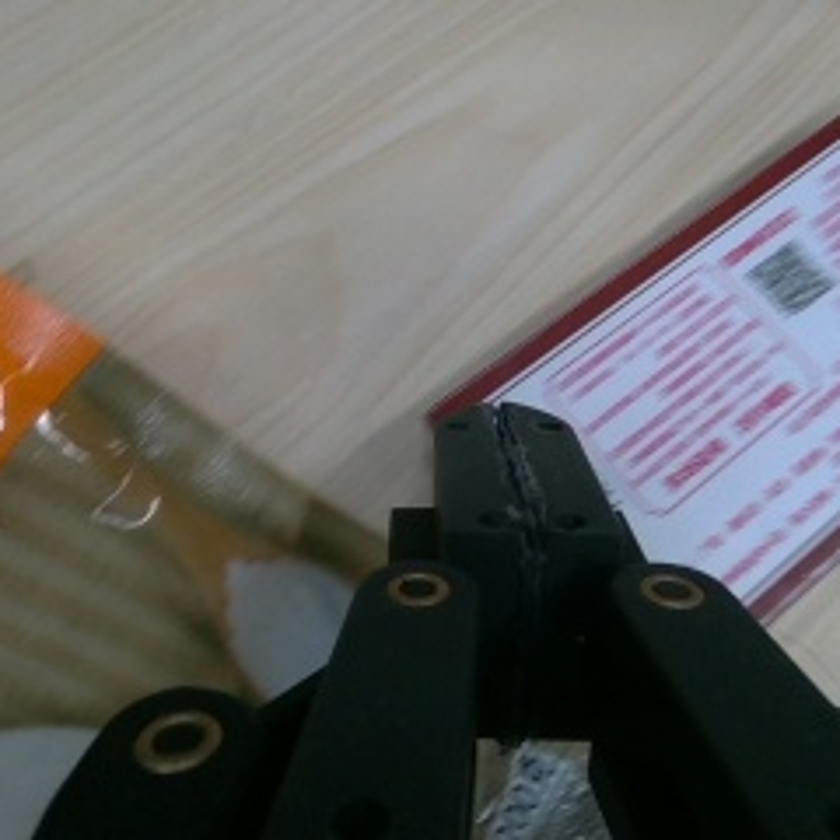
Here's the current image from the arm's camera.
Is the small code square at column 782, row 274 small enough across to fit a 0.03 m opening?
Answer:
Yes
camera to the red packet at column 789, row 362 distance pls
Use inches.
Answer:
Approx. 6.1 in
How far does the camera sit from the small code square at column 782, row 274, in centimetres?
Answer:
Approx. 16.0 cm
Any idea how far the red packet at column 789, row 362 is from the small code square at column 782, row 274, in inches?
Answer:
Approx. 0.8 in
